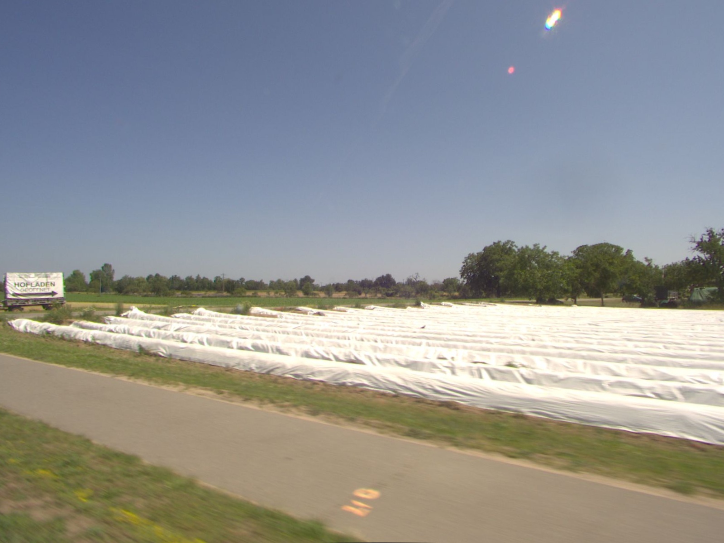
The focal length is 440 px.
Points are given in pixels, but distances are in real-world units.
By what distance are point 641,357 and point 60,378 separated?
14087 millimetres

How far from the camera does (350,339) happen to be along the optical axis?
17683mm

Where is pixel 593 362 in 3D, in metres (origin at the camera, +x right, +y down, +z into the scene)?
(5.97, 2.25, 11.19)

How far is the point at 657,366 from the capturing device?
11710 millimetres

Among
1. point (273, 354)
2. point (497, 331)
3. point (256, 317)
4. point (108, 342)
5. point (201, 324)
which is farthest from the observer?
point (256, 317)

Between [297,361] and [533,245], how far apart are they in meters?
61.5

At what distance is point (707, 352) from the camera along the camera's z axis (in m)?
14.3

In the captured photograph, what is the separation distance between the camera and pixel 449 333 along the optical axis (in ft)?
64.4

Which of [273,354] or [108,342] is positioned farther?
[108,342]

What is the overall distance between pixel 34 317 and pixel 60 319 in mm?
3182

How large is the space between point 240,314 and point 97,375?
1902 cm

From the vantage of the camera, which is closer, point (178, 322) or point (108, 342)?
point (108, 342)

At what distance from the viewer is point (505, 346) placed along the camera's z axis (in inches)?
564

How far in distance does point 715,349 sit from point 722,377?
19.8 ft

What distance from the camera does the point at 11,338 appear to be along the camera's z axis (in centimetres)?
1602

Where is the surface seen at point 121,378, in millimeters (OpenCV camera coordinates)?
(-4872, 2081, 9164)

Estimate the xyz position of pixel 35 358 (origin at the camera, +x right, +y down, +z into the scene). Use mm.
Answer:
(-8387, 2156, 11724)

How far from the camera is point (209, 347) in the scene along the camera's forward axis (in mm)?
13302

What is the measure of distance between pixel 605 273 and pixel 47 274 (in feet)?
201

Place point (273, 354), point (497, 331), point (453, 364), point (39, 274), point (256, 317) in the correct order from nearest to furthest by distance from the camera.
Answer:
point (453, 364) < point (273, 354) < point (497, 331) < point (256, 317) < point (39, 274)

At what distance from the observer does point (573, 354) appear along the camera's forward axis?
42.7 ft

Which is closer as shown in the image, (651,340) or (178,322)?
(651,340)

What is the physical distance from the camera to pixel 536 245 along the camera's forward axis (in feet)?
214
